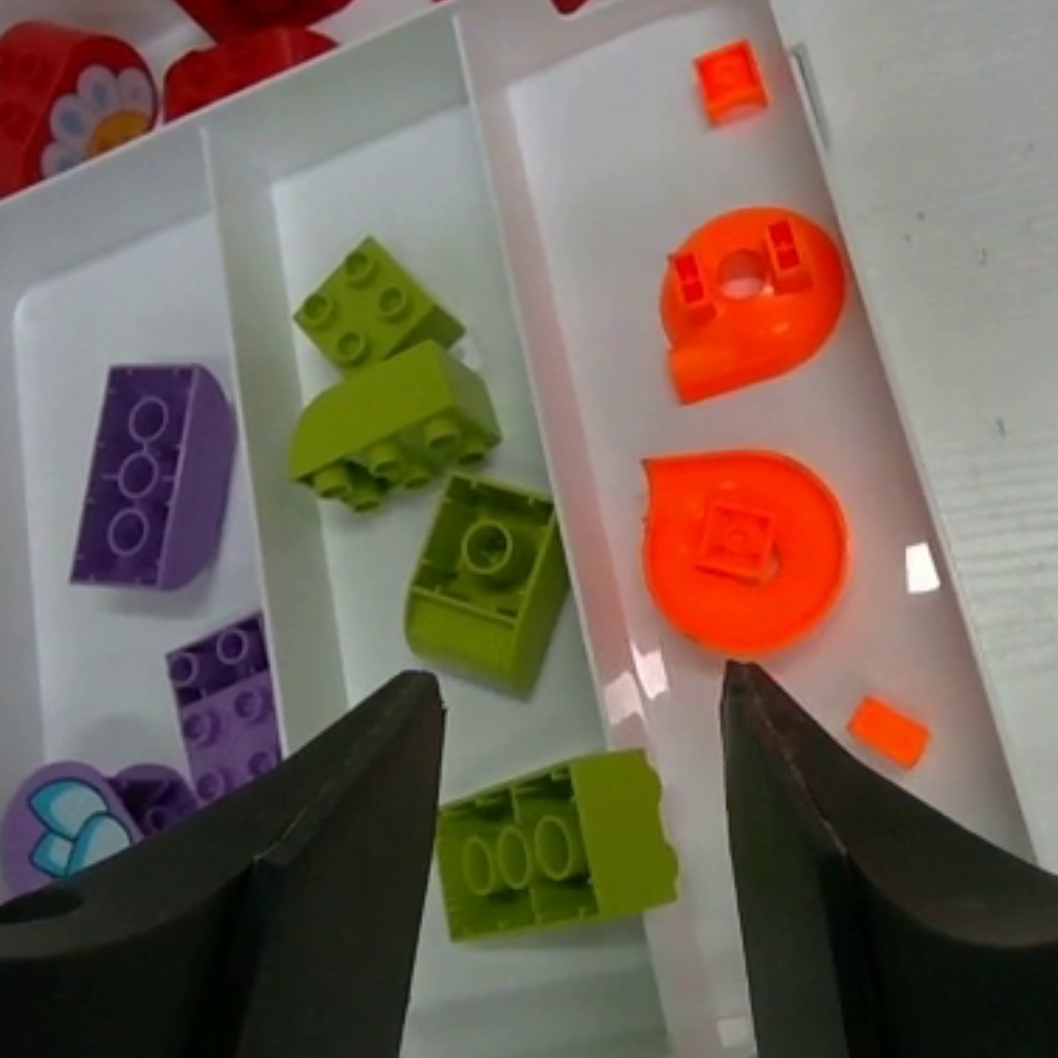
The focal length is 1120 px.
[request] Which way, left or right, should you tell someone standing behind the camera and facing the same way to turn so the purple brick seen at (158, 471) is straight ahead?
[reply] Left.
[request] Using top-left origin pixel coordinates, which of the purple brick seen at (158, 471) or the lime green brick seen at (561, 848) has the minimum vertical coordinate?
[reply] The purple brick.
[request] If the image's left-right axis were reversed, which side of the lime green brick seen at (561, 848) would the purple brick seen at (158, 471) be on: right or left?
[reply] Right.
